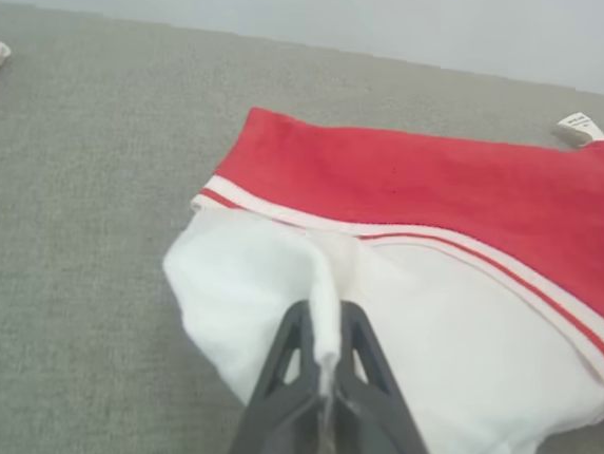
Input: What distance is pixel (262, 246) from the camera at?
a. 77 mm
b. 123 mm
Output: b
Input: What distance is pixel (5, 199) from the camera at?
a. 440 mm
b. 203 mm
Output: b
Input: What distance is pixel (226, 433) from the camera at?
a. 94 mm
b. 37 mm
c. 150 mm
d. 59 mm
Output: c
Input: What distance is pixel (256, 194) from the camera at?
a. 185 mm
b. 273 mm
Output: a
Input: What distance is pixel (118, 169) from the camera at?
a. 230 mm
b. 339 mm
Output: a
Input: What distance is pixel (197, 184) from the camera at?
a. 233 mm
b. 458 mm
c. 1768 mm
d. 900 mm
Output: a
